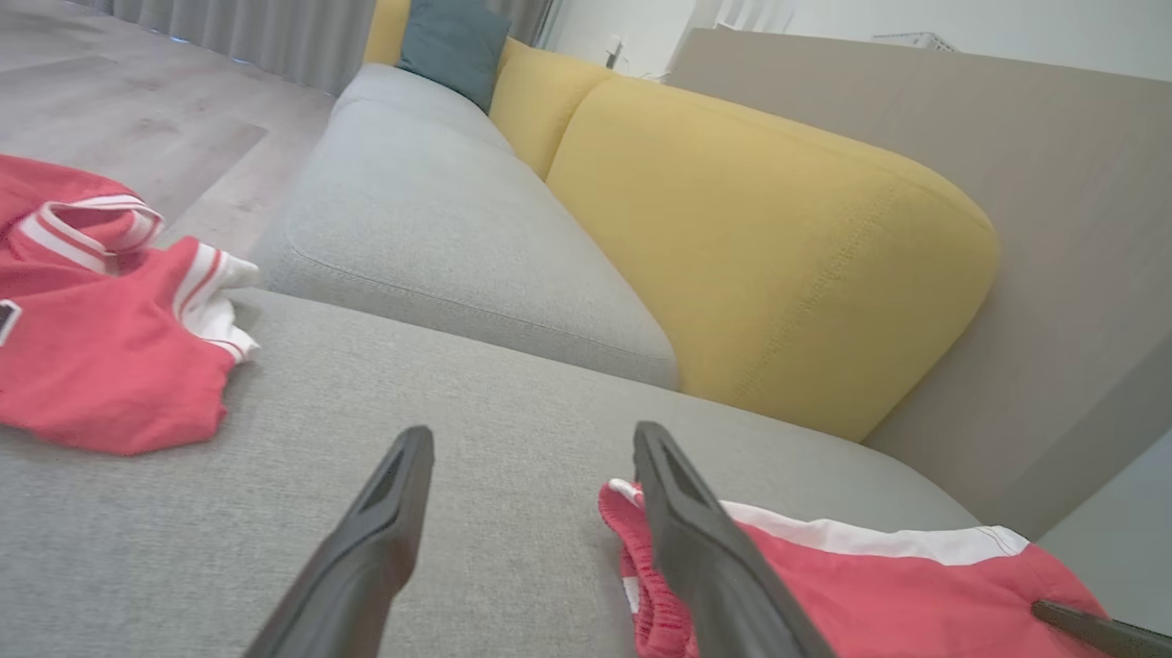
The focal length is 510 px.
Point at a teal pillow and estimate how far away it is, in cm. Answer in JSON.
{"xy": [453, 42], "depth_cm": 230.7}
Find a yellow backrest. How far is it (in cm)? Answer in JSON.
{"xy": [801, 250], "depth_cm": 63.5}
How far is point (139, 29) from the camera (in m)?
2.625
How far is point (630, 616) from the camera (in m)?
0.239
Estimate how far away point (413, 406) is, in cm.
30.7
